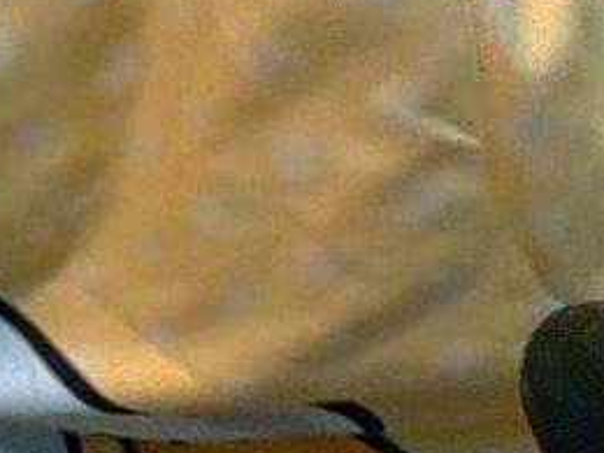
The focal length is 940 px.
The z-distance from the camera to the spot at pixel (91, 356) is 26 cm.
The spot at pixel (66, 398) appears at a camera distance of 26 cm.
In this image, the depth of the spot at pixel (70, 342) is roughly 26 cm.
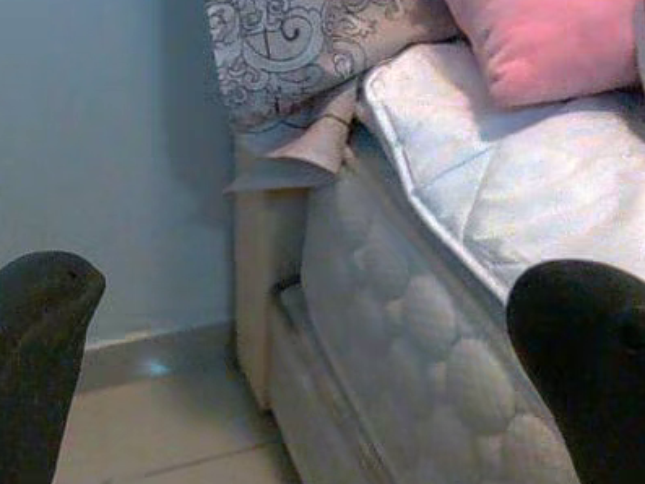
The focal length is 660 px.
The z-distance from the camera to the spot at pixel (147, 99) is 80 cm.
The spot at pixel (130, 98) appears at a camera distance of 79 cm.
In this image, the depth of the spot at pixel (496, 457) is roughly 46 cm.
